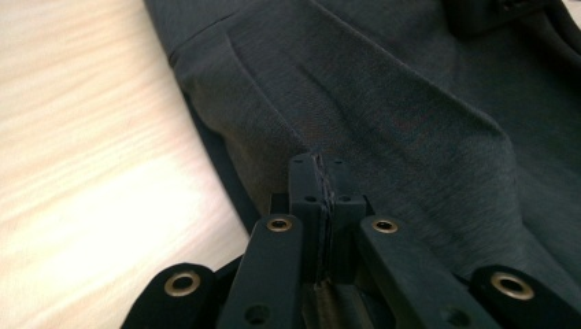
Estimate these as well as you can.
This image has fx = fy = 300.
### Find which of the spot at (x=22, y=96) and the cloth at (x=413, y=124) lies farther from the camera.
The spot at (x=22, y=96)

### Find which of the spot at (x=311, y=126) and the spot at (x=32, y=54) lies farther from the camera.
The spot at (x=32, y=54)

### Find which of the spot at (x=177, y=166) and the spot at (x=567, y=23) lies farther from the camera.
The spot at (x=567, y=23)

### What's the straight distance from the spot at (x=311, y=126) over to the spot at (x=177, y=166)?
Roughly 9.0 centimeters

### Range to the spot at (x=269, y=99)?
Roughly 17.9 centimeters

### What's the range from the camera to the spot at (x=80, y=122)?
Roughly 20.4 centimeters

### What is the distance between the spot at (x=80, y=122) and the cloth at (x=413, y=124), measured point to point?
Roughly 22.1 centimeters

